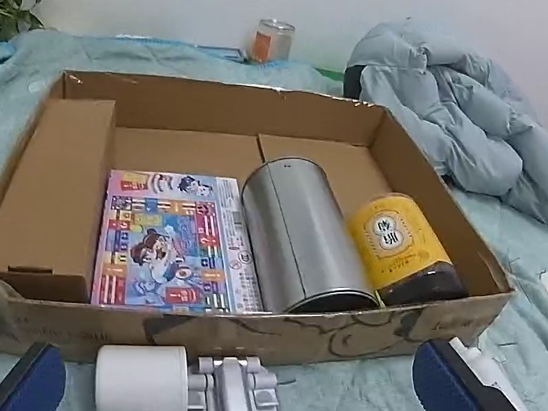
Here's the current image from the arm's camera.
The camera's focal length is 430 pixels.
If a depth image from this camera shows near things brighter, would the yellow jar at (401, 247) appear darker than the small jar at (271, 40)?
No
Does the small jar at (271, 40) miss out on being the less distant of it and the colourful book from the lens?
Yes
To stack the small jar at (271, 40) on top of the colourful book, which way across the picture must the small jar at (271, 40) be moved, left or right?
Left
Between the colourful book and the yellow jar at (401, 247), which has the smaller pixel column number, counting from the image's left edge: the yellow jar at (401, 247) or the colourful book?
The colourful book
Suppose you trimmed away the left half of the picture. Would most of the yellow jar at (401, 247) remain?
Yes
